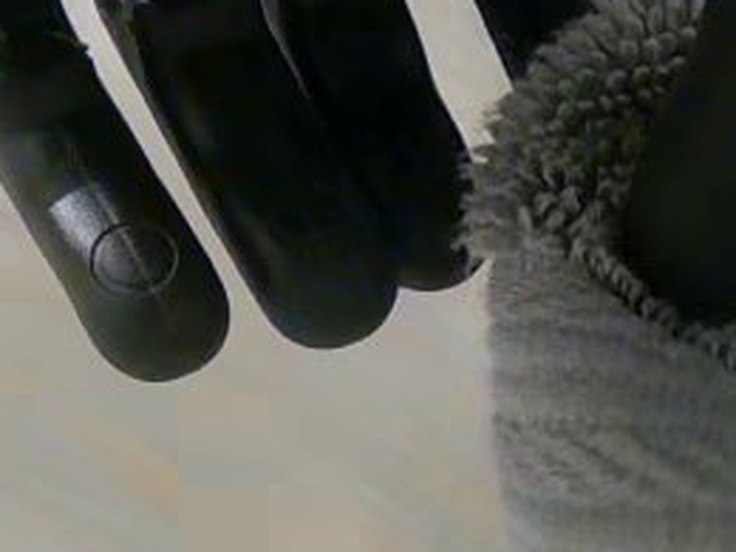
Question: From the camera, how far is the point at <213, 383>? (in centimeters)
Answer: 60

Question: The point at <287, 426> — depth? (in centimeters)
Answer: 58

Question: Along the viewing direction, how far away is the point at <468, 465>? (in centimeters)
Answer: 55

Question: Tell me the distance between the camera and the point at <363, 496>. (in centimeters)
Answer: 56

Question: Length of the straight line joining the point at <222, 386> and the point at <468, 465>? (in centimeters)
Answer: 14

